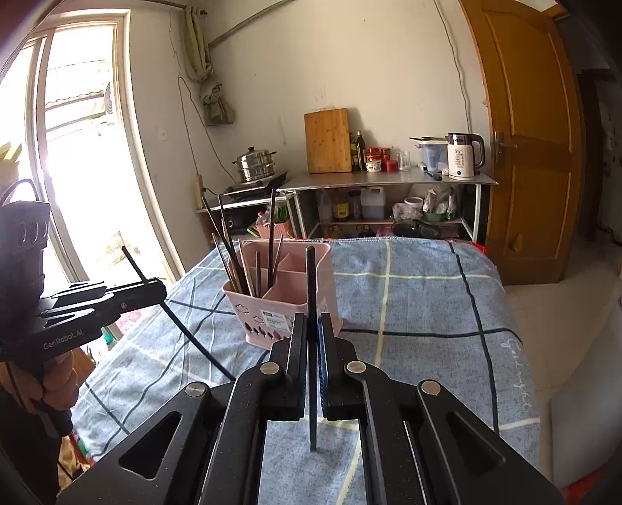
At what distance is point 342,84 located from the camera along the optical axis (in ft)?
4.114

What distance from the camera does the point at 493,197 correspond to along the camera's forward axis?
3.313ft

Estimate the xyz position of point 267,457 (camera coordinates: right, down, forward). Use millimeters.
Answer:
(-47, 225, 202)

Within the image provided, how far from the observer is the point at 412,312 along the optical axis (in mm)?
359

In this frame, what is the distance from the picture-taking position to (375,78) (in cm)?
116.8

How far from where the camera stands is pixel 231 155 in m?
1.775

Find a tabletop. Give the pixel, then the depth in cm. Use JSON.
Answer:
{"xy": [428, 295], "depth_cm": 38.4}

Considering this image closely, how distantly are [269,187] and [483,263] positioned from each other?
124.4 cm

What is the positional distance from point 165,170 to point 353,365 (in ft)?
5.267

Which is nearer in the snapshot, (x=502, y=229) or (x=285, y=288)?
(x=285, y=288)

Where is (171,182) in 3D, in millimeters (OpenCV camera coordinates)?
(-885, -506, 1294)

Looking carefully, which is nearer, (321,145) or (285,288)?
(285,288)

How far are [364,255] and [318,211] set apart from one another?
1.124 meters

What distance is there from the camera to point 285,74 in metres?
1.311

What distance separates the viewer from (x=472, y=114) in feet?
3.492

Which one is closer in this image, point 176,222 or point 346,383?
point 346,383

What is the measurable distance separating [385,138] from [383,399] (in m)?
1.626

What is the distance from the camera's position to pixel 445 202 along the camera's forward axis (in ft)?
4.323
